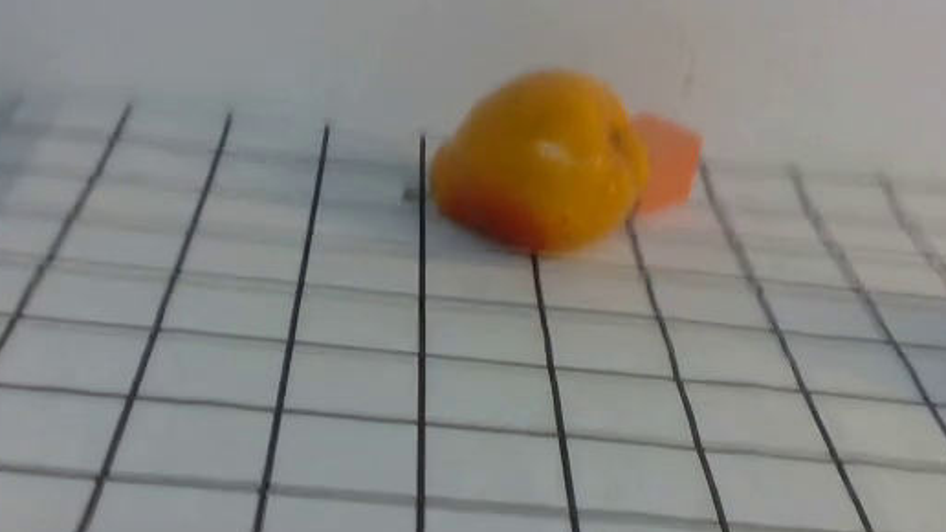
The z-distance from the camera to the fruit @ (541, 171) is 0.44 m.
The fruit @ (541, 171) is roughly 0.09 m across.
